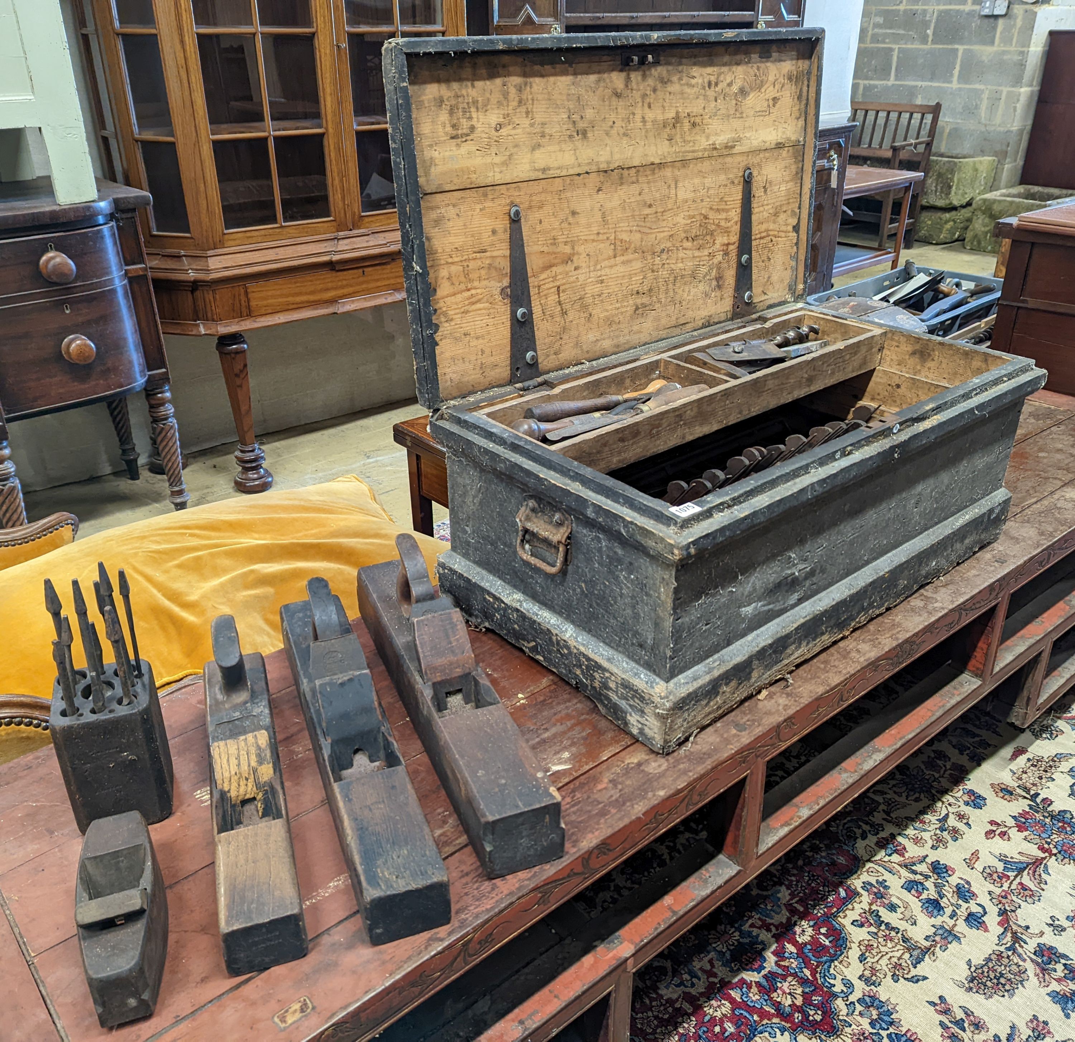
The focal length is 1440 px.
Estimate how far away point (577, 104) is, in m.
2.15
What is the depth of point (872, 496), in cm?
211.1
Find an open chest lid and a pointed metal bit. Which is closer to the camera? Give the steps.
Open chest lid: pixel (596, 191), depth ≈ 223.0 cm
Pointed metal bit: pixel (130, 622), depth ≈ 185.5 cm
Comparison: 185.5 < 223.0
Answer: pointed metal bit
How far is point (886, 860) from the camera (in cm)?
250.8
